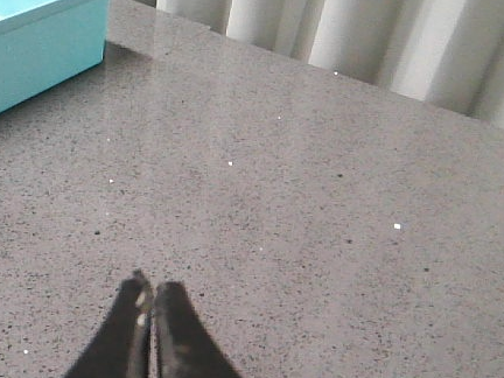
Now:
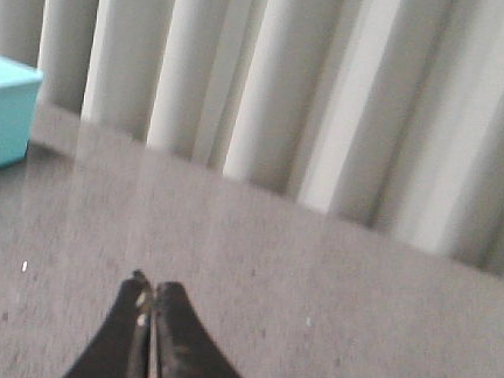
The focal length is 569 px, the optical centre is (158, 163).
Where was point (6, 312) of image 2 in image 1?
[98, 227]
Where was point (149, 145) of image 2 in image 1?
[229, 38]
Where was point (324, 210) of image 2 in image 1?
[421, 100]
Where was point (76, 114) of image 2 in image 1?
[151, 8]
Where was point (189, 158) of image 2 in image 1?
[272, 49]
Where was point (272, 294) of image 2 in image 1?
[359, 198]
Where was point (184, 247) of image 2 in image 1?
[267, 151]
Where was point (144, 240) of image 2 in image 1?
[225, 146]
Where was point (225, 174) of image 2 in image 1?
[311, 65]
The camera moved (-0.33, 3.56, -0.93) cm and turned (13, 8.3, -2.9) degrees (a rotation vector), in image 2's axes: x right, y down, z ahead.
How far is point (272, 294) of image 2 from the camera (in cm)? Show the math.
In image 1: (359, 198)
Lens distortion: small
Without the rotation = (359, 198) rotated by (-13, -8.3, 2.9) degrees = (271, 336)
Parallax in y = 336 − 294 = 42 px
Pixels from centre = 336 − 163 = 173 px
Depth = (focal length × move down − pixels from centre × move ahead) / parallax = (569 × 3.56 − 173 × (-0.93)) / 42 = (2025.64 − (-160.89)) / 42 = 2186.53 / 42 = 52.1 cm
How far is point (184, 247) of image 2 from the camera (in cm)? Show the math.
In image 1: (267, 151)
Lens distortion: small
Without the rotation = (267, 151) rotated by (-13, -8.3, 2.9) degrees = (182, 285)
Parallax in y = 285 − 247 = 38 px
Pixels from centre = 285 − 163 = 122 px
Depth = (focal length × move down − pixels from centre × move ahead) / parallax = (569 × 3.56 − 122 × (-0.93)) / 38 = (2025.64 − (-113.46)) / 38 = 2139.1 / 38 = 56.3 cm
